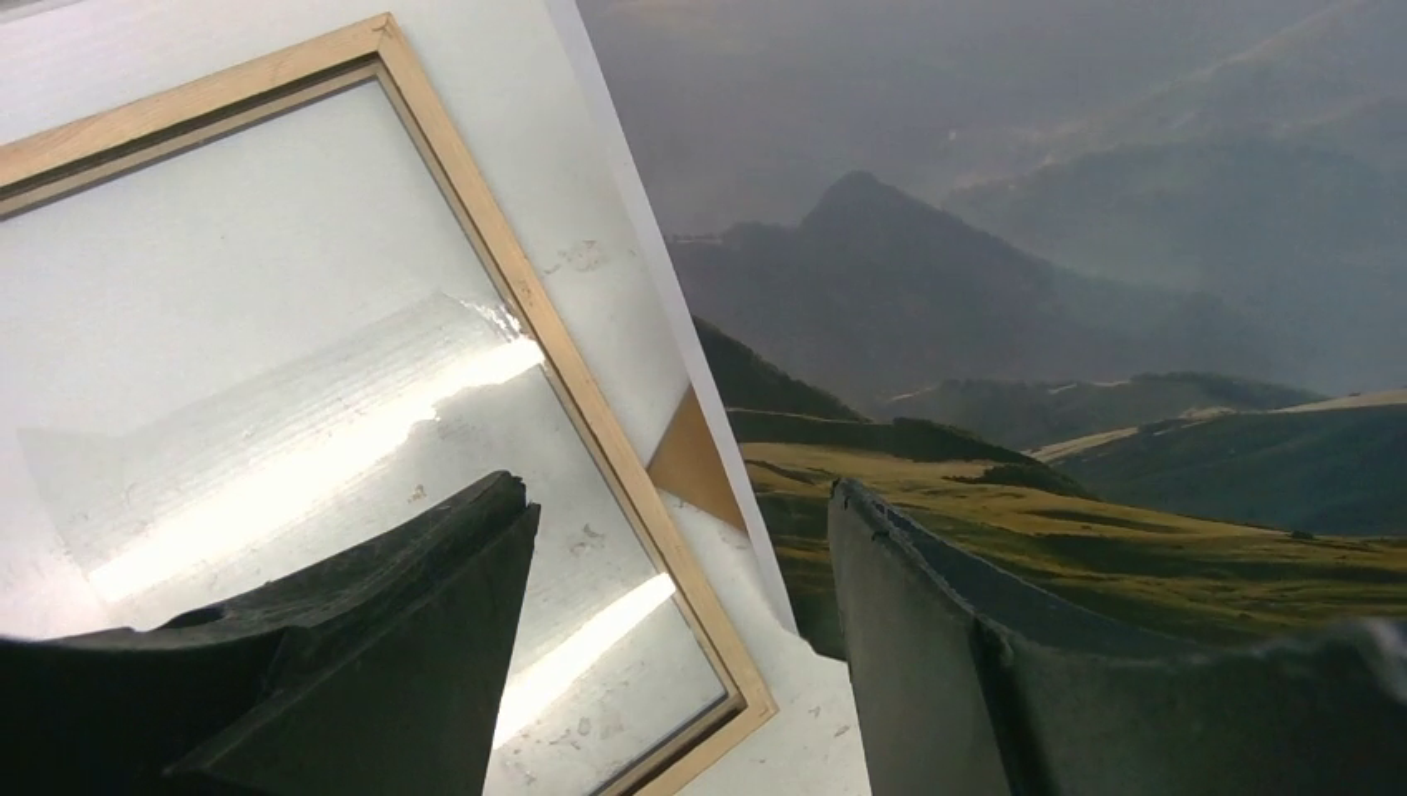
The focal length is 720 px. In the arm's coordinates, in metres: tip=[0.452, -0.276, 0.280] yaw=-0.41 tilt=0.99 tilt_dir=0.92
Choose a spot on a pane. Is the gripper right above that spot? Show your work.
Pane: pixel (276, 377)
Going straight down, the gripper lands at: (530, 464)
Error right in the image ≈ -0.128 m
Error up in the image ≈ 0.043 m
Image right, in the arm's axes = (cos(yaw), sin(yaw)) = (cos(-0.41), sin(-0.41)) = (0.917, -0.399)
Image up, in the arm's axes = (-sin(yaw), cos(yaw)) = (0.399, 0.917)
Move = error right × image right + error up × image up = -0.128 × (0.917, -0.399) + 0.043 × (0.399, 0.917) = (-0.100, 0.091) m
Goal = tip + move = (0.452, -0.276) + (-0.100, 0.091) = (0.352, -0.185) m
Length of the move = √((-0.100)² + 0.091²) = 0.135 m
Lined up (within 0.02 m)? 0.135 ≥ 0.02, so no
